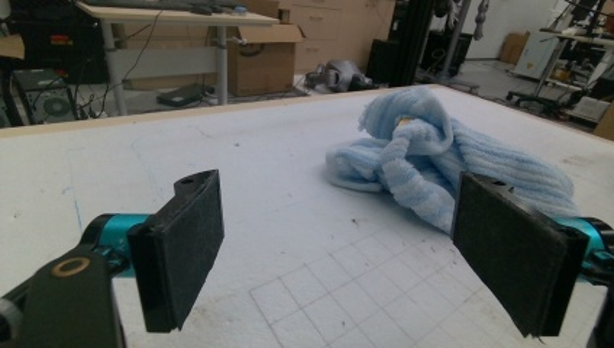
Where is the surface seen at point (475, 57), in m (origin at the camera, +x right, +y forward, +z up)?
(2.261, 4.190, 1.566)

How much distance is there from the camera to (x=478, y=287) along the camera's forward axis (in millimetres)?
197

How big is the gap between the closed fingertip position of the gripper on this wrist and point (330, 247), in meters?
0.109

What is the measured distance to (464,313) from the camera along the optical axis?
17.9 centimetres

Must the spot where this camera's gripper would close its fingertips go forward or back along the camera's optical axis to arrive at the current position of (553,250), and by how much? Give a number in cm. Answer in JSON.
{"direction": "back", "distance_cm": 5.3}

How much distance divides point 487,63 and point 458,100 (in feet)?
14.667

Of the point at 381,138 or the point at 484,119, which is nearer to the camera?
the point at 381,138

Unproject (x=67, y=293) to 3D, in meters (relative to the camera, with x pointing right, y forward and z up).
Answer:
(-0.041, 0.053, -0.020)

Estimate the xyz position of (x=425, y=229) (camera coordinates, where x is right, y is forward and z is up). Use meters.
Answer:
(0.091, 0.242, -0.043)

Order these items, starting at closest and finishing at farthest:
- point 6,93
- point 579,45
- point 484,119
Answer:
point 484,119 → point 6,93 → point 579,45

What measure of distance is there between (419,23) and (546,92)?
106.69 inches

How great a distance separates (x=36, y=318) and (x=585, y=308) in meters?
0.264

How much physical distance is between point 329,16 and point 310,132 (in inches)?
105.24

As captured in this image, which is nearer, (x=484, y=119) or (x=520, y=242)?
(x=520, y=242)

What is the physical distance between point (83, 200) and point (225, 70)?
1816mm

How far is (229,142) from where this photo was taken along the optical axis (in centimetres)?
33.2

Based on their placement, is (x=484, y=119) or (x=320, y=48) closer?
(x=484, y=119)

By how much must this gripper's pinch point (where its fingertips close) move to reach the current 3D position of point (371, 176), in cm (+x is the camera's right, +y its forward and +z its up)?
(4.6, 15.9, 0.6)

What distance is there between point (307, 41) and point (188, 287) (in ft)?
9.427

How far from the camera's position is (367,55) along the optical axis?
312.6 cm

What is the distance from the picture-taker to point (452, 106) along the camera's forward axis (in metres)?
0.557

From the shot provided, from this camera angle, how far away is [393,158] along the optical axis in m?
0.245

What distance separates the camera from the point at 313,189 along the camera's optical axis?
0.273m

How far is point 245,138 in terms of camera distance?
346 mm

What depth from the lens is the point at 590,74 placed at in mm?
3058

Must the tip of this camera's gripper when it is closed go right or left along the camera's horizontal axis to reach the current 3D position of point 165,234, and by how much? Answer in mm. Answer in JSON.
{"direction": "left", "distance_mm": 40}

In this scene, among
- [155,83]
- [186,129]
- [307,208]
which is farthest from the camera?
[155,83]
